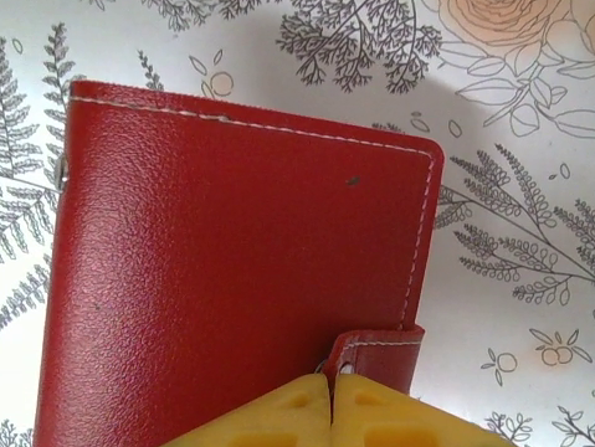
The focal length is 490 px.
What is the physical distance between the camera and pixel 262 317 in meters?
0.09

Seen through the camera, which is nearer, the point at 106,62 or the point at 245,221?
the point at 245,221

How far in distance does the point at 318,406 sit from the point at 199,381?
26 mm

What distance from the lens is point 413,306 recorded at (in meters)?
0.10

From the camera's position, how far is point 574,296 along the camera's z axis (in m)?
0.14

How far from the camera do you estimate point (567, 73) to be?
0.452ft

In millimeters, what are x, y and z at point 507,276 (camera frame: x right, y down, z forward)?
(62, 16, 140)

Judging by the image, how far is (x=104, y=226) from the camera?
0.281 ft

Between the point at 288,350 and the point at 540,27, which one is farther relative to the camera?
the point at 540,27

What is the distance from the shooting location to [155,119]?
0.08 meters

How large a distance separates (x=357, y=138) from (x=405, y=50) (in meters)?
0.07

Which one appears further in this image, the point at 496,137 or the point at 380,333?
the point at 496,137

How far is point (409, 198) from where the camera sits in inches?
3.67

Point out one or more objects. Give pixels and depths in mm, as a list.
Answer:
- red card holder (235, 277): 89 mm

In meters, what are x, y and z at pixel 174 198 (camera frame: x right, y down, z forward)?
(-0.021, -0.004, 0.085)

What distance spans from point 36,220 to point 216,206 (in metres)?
0.10

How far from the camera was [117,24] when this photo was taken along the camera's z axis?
15.4 cm
